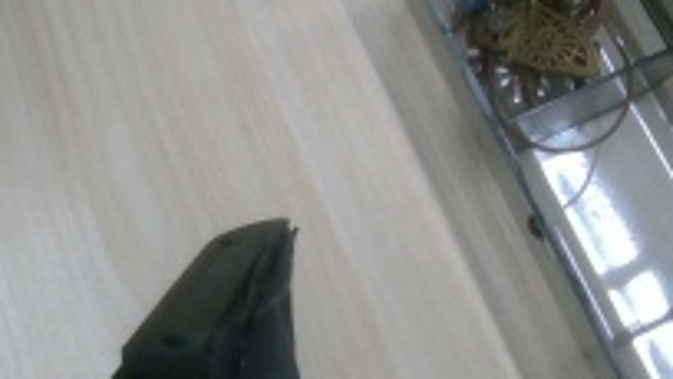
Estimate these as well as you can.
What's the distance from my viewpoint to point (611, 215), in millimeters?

about 186 mm

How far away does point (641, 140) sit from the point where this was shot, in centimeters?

about 19.0 cm

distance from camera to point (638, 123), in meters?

about 0.191 m

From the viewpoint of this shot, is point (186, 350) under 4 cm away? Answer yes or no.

no

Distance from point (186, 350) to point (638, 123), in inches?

about 6.3 in

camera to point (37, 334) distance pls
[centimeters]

about 20.7 cm

